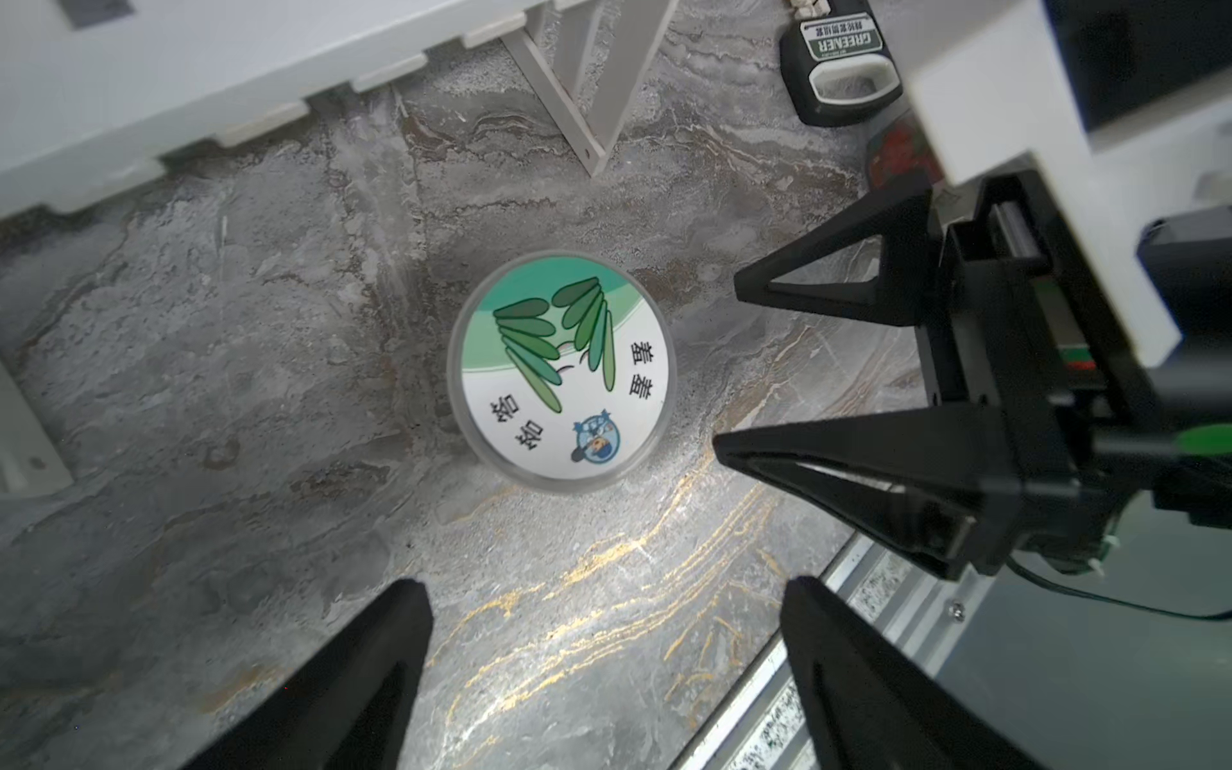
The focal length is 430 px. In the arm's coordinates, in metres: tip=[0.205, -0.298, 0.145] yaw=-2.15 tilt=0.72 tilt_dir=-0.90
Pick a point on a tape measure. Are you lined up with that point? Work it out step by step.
Tape measure: pixel (836, 65)
Going straight down, the gripper lands at: (537, 522)
Gap right in the image ~ 0.206 m
Gap up in the image ~ 0.291 m
Image right, in the arm's axes = (cos(yaw), sin(yaw)) = (cos(-2.15), sin(-2.15)) = (-0.547, -0.837)
Image up, in the arm's axes = (-sin(yaw), cos(yaw)) = (0.837, -0.547)
Move = gap right * image right + gap up * image up = 0.206 * (-0.547, -0.837) + 0.291 * (0.837, -0.547) = (0.131, -0.332) m
Goal = tip + move = (0.205, -0.298) + (0.131, -0.332) = (0.336, -0.630) m
Length of the move = sqrt(0.131**2 + (-0.332)**2) = 0.357 m
Lined up (within 0.02 m)? 0.357 >= 0.02, so no
